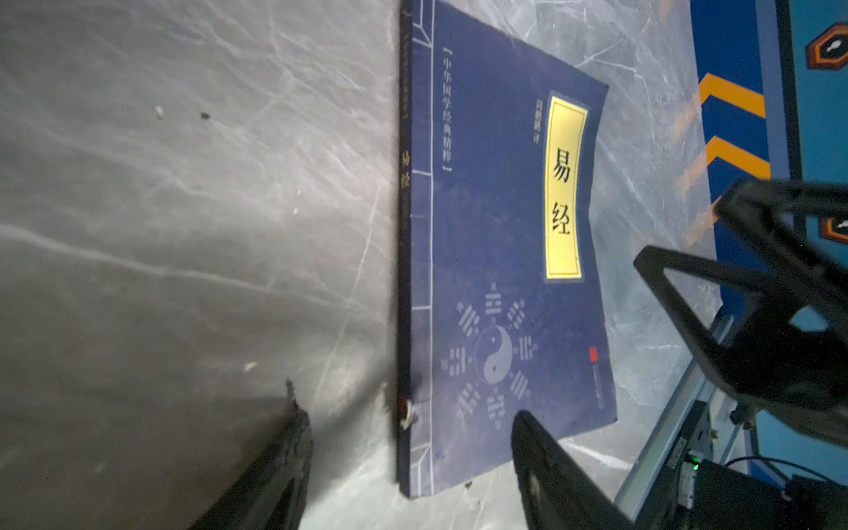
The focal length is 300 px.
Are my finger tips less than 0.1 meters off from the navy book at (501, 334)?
Yes
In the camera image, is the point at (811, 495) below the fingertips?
Yes
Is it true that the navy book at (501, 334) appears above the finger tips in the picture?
Yes
